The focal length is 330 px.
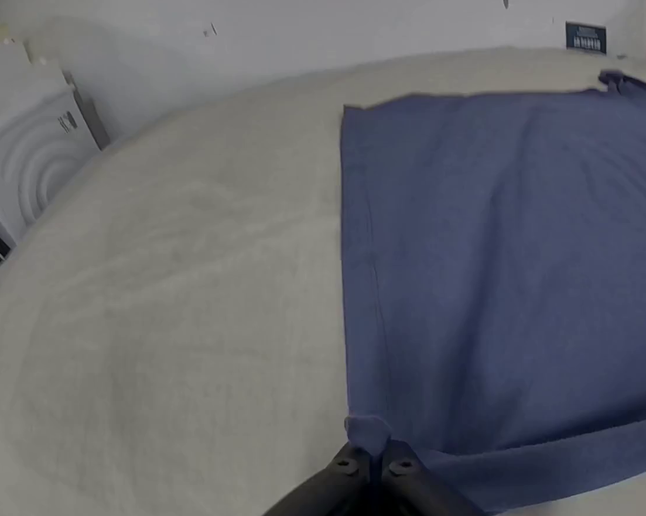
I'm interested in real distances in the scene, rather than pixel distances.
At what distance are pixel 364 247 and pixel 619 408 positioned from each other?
17.5 cm

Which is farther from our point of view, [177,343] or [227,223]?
[227,223]

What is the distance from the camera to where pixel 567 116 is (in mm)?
309

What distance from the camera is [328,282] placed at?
8.10 inches

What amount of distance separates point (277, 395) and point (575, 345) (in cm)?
15.1

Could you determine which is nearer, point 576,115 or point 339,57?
point 576,115

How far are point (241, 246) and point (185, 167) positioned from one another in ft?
0.942

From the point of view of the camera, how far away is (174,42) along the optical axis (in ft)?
3.267

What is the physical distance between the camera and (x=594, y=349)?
119 mm

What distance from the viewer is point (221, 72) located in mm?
1071

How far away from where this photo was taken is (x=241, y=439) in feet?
0.465

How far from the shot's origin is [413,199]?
24.0 centimetres

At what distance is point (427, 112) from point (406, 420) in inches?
14.21

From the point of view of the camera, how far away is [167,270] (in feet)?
0.896

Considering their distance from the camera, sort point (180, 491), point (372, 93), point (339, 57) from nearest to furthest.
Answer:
point (180, 491)
point (372, 93)
point (339, 57)

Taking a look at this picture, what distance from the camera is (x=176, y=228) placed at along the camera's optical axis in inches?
12.93

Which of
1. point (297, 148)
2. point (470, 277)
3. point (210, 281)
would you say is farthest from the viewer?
point (297, 148)

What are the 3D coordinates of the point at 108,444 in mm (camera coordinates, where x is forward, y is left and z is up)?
(156, 137, -107)

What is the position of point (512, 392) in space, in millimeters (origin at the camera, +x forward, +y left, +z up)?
(120, -82, -58)

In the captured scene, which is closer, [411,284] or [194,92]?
[411,284]

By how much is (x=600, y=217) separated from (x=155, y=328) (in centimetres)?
33.1

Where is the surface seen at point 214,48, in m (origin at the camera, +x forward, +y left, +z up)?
(1.010, 0.407, 0.747)

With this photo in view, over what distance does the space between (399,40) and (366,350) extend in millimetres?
1109
